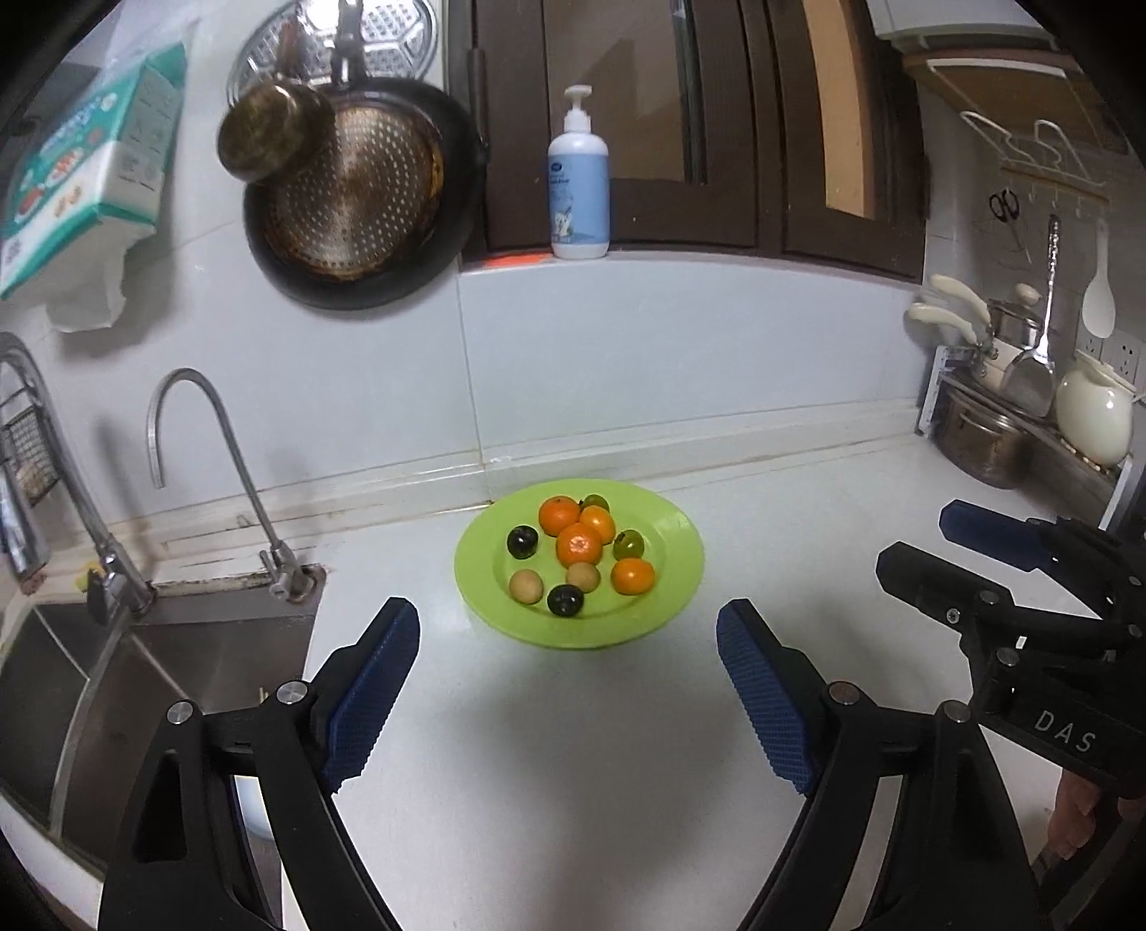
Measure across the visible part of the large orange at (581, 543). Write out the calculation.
Actual size ≈ 3.9 cm
Opposite edges: (556, 547), (601, 541)
Size in the image = √((601 - 556)² + (547 - 541)²) = 45 px
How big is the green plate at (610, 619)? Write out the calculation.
Actual size ≈ 21.6 cm
Opposite edges: (455, 563), (702, 563)
Size in the image = 702 - 455 = 247 px
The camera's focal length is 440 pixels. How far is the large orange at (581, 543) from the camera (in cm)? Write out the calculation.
Depth = focal length × actual size / size in the image = 440 × 3.9 / 45 = 38.1 cm
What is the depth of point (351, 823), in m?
0.191
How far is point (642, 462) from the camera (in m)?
0.502
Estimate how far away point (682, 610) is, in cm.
34.2
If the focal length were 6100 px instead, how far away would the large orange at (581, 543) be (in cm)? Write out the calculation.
Depth = focal length × actual size / size in the image = 6100 × 3.9 / 45 = 528.7 cm
